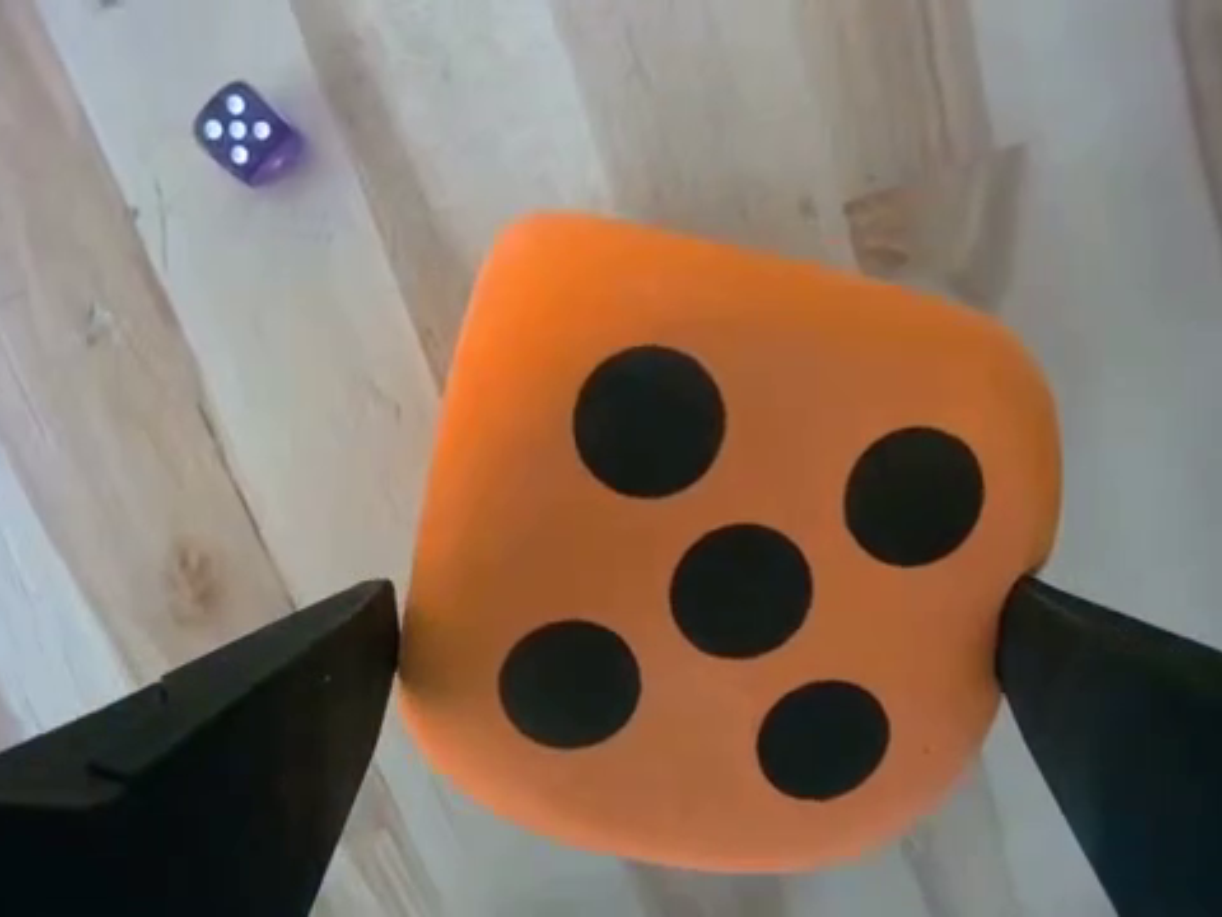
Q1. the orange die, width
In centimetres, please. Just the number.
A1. 6.7

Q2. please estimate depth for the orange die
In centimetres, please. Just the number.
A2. 9.1

